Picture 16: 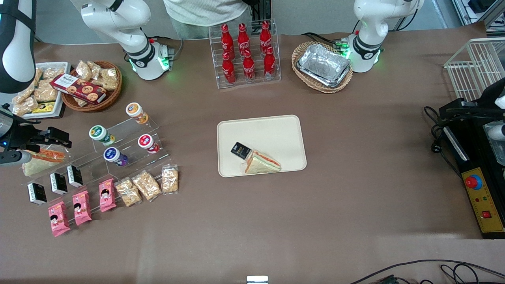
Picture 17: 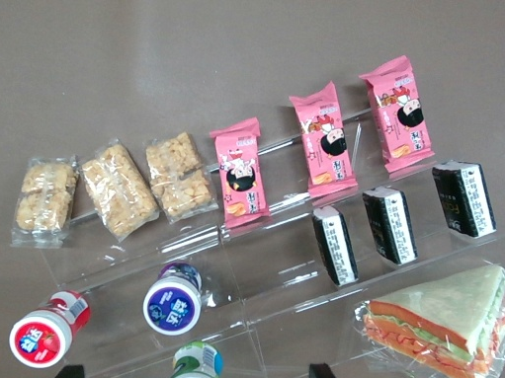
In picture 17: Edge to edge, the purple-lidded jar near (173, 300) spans five centimetres.
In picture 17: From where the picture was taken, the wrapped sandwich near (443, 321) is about thirty centimetres away.
